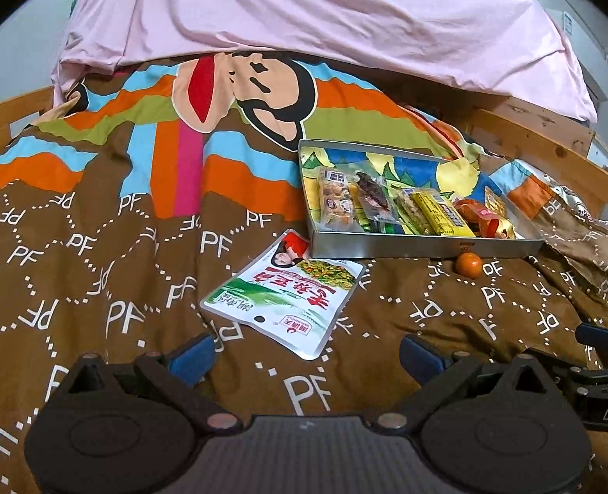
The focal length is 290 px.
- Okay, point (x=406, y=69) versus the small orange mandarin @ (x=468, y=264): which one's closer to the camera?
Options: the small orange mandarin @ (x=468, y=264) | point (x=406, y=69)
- the small orange mandarin @ (x=468, y=264)
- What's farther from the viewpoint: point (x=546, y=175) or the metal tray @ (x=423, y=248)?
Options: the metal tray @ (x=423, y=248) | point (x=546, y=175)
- point (x=546, y=175)
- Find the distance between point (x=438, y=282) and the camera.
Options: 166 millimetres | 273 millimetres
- 273 millimetres
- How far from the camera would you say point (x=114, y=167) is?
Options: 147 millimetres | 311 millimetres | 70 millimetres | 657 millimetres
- 311 millimetres
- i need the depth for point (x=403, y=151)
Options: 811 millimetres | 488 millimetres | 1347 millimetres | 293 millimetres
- 488 millimetres
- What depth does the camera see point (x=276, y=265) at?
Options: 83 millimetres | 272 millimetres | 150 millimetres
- 272 millimetres
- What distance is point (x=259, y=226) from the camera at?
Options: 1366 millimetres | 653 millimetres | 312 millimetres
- 312 millimetres
